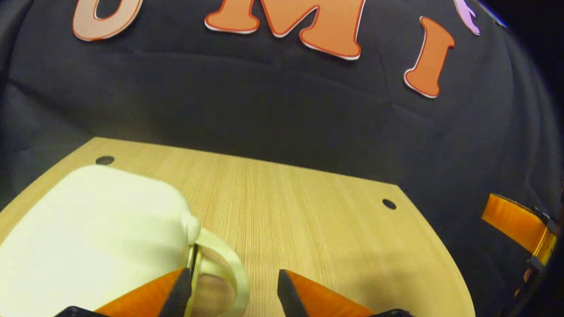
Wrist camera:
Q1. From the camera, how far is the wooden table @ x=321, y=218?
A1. 20.6 in

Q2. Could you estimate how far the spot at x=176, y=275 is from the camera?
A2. 4.4 in

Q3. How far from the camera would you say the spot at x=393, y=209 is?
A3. 25.8 in

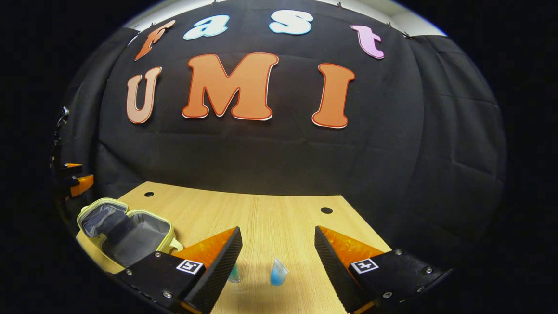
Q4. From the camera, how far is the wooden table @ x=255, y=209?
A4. 22.4 in

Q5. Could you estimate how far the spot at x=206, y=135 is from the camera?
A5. 21.3 in

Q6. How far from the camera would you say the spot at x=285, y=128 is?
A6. 21.6 in

